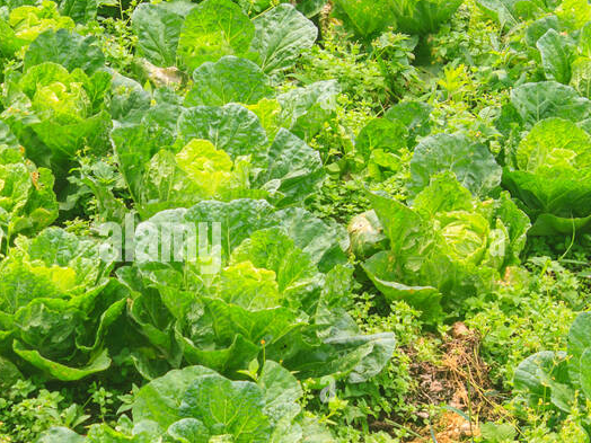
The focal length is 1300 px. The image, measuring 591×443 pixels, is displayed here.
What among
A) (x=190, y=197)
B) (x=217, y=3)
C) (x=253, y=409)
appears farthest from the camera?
(x=217, y=3)

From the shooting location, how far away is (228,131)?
4.69 meters

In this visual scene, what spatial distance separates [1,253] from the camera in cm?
445

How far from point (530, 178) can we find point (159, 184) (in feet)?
4.67

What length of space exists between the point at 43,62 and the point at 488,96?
1.85 metres

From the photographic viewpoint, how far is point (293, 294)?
13.6 feet

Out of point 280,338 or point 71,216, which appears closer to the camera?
point 280,338

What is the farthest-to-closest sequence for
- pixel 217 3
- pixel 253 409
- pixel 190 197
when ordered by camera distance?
pixel 217 3 → pixel 190 197 → pixel 253 409

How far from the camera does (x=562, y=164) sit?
16.3ft

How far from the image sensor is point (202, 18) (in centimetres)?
535

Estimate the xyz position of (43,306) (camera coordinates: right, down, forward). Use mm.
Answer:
(-793, 265, 4032)

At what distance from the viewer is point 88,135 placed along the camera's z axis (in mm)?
4859

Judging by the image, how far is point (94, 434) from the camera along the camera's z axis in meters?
3.59

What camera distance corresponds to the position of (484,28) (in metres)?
5.94

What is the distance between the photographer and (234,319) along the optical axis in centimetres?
405

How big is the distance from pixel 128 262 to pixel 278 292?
632 millimetres

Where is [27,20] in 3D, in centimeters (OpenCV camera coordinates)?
(-108, -81, 522)

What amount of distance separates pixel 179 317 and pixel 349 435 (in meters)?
0.66

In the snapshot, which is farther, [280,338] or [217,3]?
[217,3]

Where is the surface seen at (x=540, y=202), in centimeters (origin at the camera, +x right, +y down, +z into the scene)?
(93, -7, 509)

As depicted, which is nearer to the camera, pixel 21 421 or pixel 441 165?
pixel 21 421

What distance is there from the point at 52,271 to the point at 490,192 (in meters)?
1.80

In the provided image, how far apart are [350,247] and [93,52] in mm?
1255
